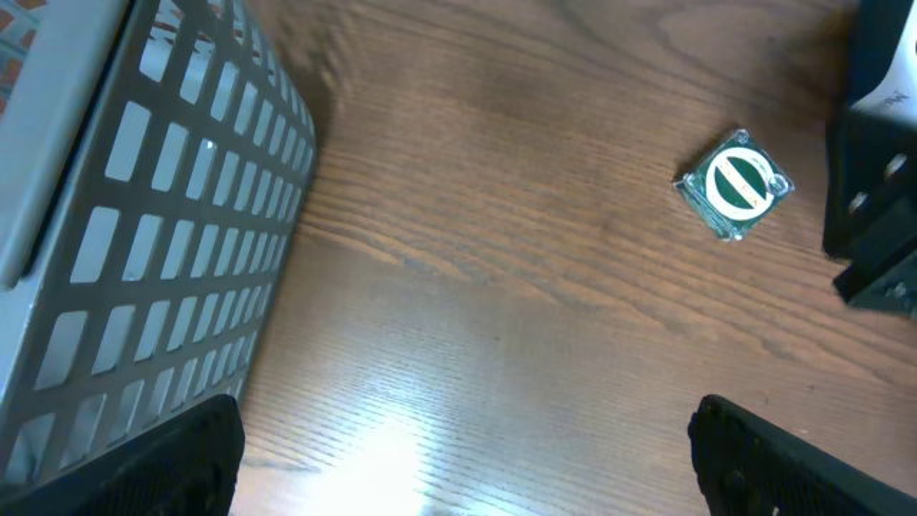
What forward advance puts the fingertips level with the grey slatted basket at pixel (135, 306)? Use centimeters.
8.8 centimeters
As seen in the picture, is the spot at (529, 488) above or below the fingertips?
Below
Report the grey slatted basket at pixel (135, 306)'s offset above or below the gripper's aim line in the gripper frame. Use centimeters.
2.7 centimeters down
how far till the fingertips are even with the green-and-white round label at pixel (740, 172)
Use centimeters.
26.0 centimeters
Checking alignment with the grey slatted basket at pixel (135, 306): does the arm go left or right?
Left
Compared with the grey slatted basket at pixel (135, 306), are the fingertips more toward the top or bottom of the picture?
Bottom
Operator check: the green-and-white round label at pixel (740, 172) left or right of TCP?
Right
